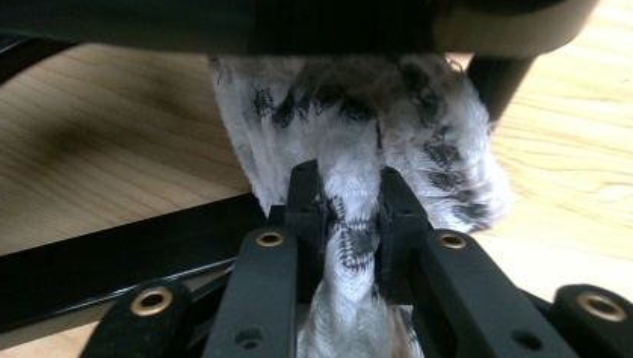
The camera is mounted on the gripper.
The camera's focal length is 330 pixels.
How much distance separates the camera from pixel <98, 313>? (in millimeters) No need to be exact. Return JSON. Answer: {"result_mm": 108}
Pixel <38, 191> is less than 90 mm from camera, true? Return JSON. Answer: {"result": false}
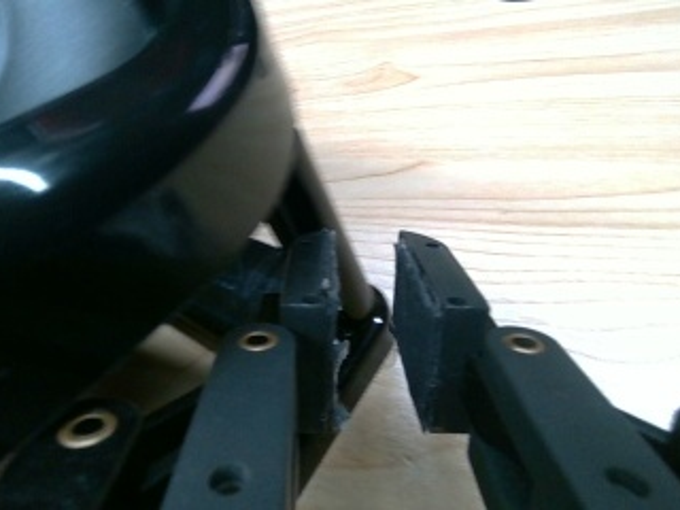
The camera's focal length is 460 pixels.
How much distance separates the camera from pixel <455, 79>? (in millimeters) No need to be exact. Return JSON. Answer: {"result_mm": 218}
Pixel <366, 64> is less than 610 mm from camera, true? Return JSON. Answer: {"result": true}
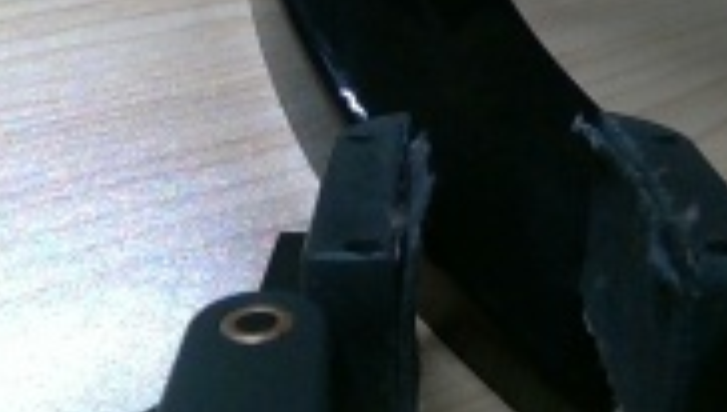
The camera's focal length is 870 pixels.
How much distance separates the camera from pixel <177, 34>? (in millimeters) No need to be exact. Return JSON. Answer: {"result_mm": 142}
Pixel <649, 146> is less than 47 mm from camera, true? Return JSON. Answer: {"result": false}
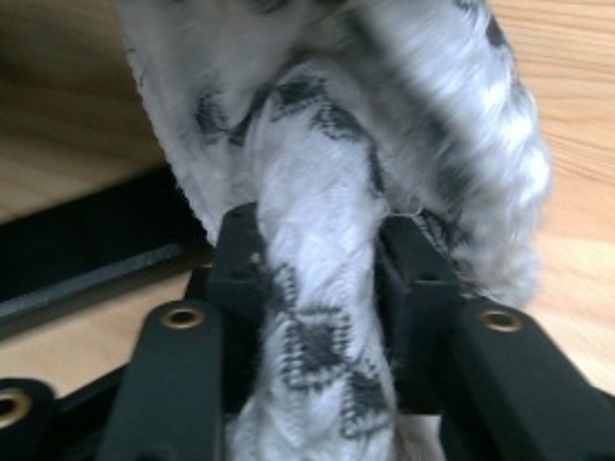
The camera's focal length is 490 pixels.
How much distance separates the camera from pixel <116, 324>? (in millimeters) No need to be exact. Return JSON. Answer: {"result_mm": 121}
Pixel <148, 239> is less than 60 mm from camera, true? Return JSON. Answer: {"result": false}
